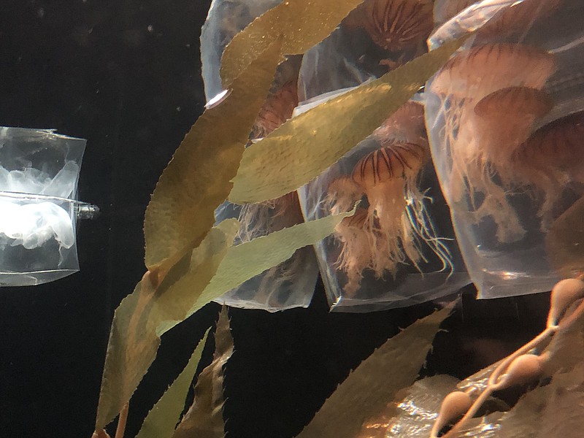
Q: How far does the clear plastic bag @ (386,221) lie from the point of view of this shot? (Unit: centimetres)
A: Its depth is about 99.4 centimetres.
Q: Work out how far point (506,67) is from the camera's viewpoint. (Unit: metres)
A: Maybe 0.761 metres.
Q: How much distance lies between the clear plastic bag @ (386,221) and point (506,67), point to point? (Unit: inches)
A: I'd say 12.3 inches.
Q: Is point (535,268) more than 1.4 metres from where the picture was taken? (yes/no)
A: No.
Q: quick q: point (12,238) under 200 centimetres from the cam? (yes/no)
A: Yes.
